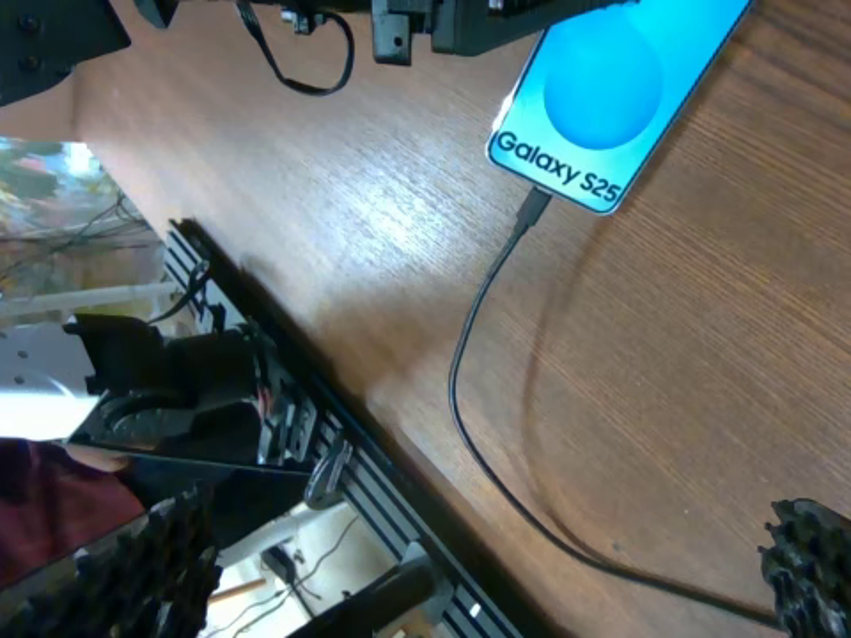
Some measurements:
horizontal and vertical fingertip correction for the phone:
Right: 2.2 inches; up: 2.7 inches.
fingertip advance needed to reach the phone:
8.6 inches.
